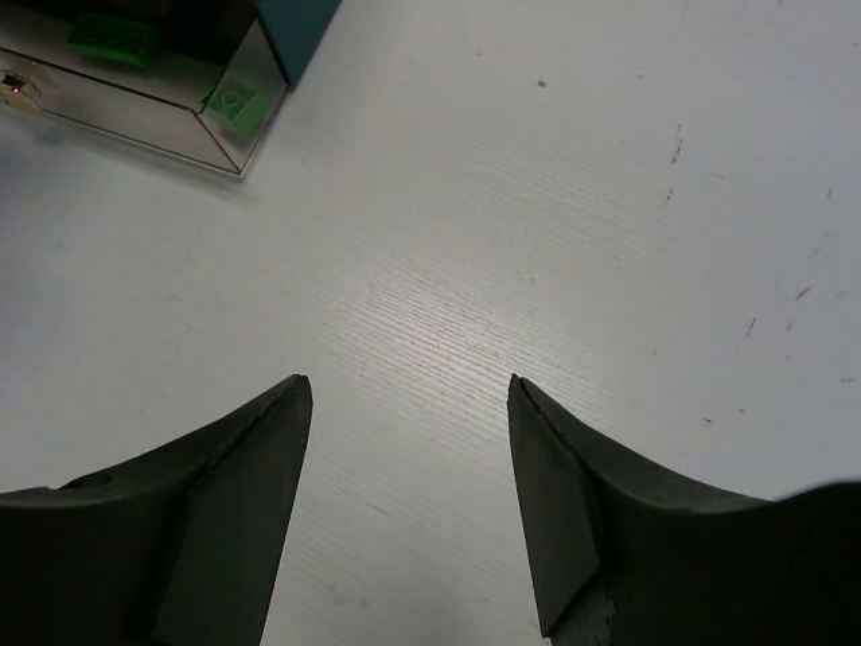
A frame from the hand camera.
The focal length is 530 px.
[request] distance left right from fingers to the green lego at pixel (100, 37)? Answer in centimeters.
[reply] Something like 25.3 cm to the left.
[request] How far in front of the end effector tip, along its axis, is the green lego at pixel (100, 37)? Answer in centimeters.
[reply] 35.0 cm.
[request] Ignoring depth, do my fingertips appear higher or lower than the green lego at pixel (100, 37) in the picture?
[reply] The fingertips are lower in the picture.
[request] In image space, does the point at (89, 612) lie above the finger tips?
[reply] No.
